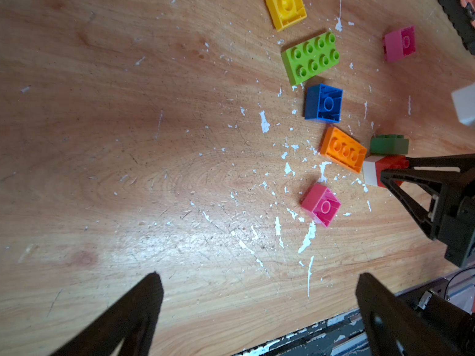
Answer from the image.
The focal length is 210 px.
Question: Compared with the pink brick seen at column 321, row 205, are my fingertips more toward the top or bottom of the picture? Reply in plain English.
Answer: The fingertips are closer to the bottom edge than the pink brick seen at column 321, row 205.

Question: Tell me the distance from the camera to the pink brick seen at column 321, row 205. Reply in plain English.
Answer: 22.0cm.

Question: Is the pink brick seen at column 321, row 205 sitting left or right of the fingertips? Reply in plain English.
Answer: Going by the photo, right.

